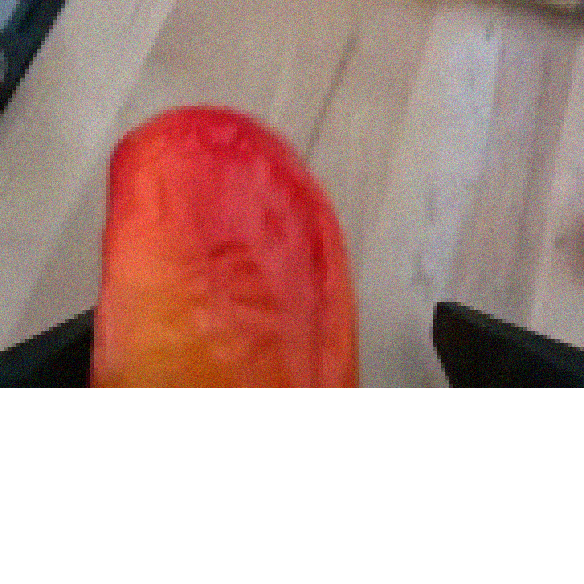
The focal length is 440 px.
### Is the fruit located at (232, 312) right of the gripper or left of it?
left

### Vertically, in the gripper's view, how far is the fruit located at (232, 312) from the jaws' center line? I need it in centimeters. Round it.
2 centimeters up

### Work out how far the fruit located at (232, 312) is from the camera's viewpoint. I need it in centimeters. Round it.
8 centimeters

